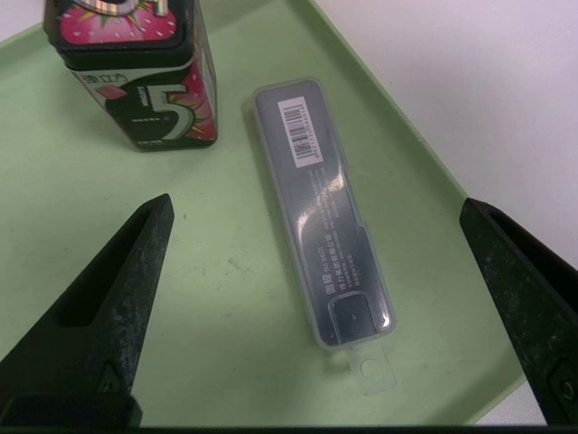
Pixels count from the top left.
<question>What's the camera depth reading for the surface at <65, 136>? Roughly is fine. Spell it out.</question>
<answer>nineteen centimetres</answer>
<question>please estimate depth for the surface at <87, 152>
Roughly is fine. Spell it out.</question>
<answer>nineteen centimetres</answer>
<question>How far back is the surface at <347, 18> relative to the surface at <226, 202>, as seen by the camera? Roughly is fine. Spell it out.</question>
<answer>three centimetres</answer>
